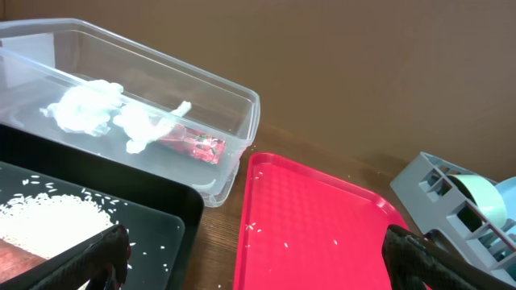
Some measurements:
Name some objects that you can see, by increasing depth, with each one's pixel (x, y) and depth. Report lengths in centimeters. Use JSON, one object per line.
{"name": "white rice pile", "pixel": [45, 226], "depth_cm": 23.2}
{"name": "black tray", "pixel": [18, 148], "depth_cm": 26.4}
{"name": "clear plastic container", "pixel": [78, 84], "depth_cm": 26.5}
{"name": "crumpled white tissue", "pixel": [135, 121], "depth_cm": 29.4}
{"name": "crumpled white tissue", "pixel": [82, 109], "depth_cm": 30.0}
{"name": "red plastic tray", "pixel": [302, 227], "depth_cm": 36.9}
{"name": "gray dish rack", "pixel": [442, 213], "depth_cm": 47.0}

